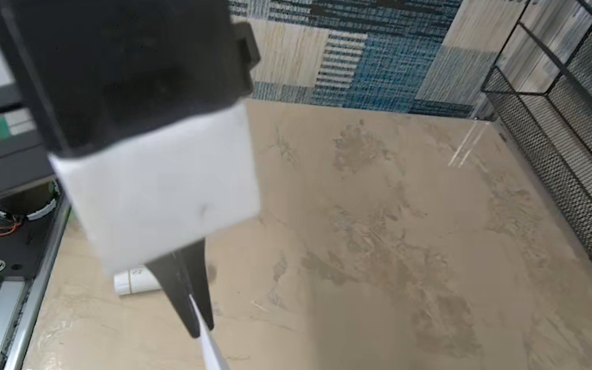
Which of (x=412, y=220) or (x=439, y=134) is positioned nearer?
(x=412, y=220)

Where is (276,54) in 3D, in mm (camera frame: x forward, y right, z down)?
(714, -39, -218)

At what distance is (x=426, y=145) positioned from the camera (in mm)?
702

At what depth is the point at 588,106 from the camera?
0.654m

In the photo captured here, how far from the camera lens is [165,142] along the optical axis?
0.062 meters

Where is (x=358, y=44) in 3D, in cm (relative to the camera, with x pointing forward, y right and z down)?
(72.3, 10.7, -23.3)

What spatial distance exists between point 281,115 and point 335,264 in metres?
0.283

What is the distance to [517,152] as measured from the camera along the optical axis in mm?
753

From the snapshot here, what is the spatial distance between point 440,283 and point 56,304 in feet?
1.463

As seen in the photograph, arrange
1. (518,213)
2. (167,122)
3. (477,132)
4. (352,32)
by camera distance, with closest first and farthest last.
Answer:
(167,122) < (518,213) < (352,32) < (477,132)

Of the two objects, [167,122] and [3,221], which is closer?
[167,122]

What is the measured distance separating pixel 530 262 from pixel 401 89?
0.379 metres

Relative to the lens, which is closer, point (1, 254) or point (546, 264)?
point (1, 254)

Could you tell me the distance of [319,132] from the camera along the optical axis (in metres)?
0.662

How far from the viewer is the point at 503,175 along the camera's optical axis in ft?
2.264

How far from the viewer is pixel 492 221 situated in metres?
0.609

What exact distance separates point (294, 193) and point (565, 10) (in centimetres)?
54.1

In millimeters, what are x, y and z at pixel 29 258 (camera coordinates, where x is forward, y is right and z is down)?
(400, -289, 75)

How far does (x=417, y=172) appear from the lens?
648mm

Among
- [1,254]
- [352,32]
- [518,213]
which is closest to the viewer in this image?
[1,254]

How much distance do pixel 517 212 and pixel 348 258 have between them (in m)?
0.308

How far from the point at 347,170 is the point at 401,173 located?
90mm

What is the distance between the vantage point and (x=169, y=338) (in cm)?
38.6
